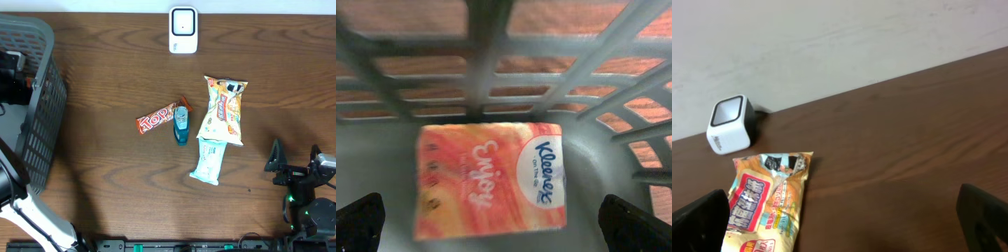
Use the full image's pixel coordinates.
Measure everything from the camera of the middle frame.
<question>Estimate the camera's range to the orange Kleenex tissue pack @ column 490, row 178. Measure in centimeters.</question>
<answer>About 11.1cm</answer>
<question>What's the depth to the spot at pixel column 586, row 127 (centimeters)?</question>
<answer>About 14.2cm</answer>
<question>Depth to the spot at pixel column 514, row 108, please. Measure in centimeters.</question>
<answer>About 12.4cm</answer>
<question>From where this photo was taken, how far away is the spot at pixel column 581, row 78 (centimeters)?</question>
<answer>About 9.6cm</answer>
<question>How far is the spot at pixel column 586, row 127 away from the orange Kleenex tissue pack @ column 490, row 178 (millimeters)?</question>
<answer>About 70mm</answer>
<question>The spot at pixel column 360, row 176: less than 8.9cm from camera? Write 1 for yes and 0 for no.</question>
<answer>0</answer>
